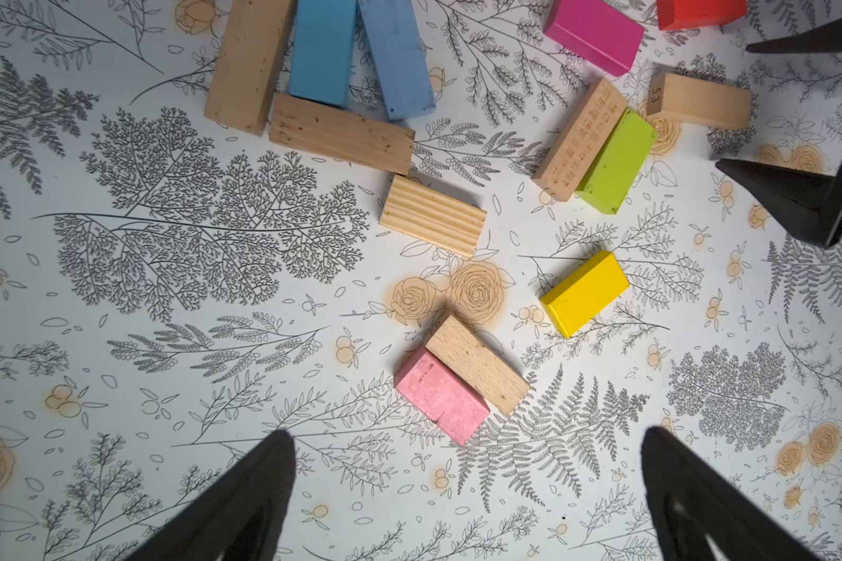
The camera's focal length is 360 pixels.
**Question:** Camera-wise, the blue block at (x=325, y=19) or the pink block at (x=587, y=25), which is closer?
**Answer:** blue block

**Question:** Jaw opening for the yellow block at (x=576, y=300)? Give it in cm. Number only.
**Answer:** 3.1

**Question:** For the green block at (x=604, y=187), is its width over 2 centimetres?
**Answer:** yes

**Question:** What is the longest dimension of the green block at (x=604, y=187)? Give it in cm. Number only.
**Answer:** 6.3

**Question:** How much length does the yellow block at (x=576, y=300) have? Give it in cm. Number only.
**Answer:** 5.8

**Question:** Figure out the length of the pink block at (x=587, y=25). Give it in cm. Number only.
**Answer:** 6.2

**Question:** For the log: distance between the pink block at (x=587, y=25) and the blue block at (x=325, y=19)? Give it in cm. Number only.
**Answer:** 15.4

